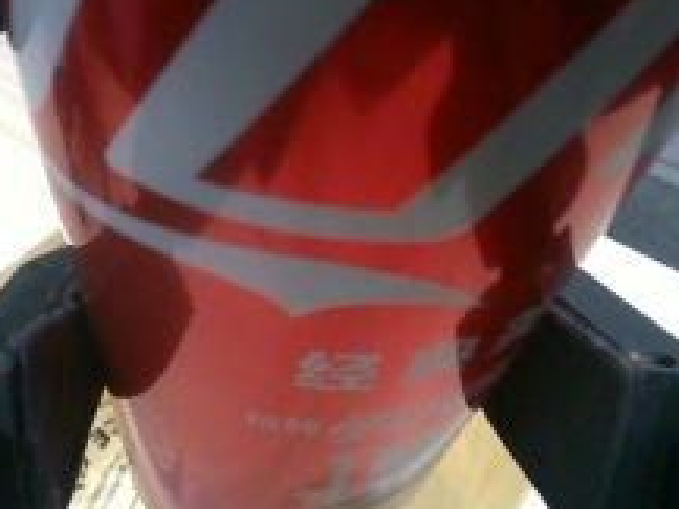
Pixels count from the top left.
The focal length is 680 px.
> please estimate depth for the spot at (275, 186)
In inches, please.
1.9 in
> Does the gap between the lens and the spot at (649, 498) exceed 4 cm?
yep
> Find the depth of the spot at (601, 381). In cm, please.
7.8 cm
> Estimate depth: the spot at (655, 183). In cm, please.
156.5 cm
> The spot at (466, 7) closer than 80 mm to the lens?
yep
